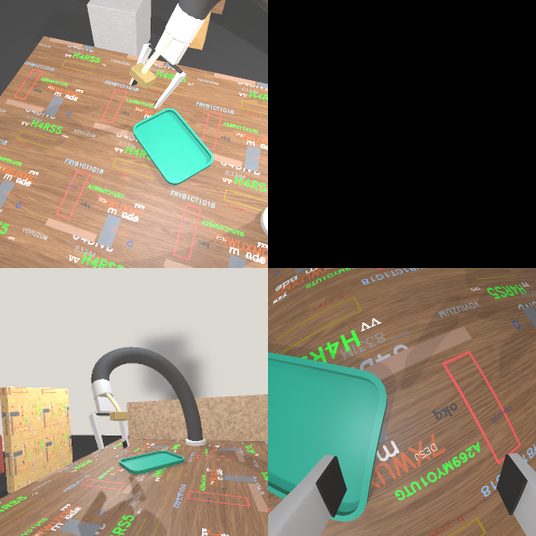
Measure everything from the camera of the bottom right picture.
Q1. Would the gripper have to move left or right to meet the tray near (303, 423)?
A1. I'd say left.

Q2. Tell me the distance from the camera to the tray near (303, 423). I need it in cm. Roughly is fine.
A2. The camera is 14 centimetres from the tray near (303, 423).

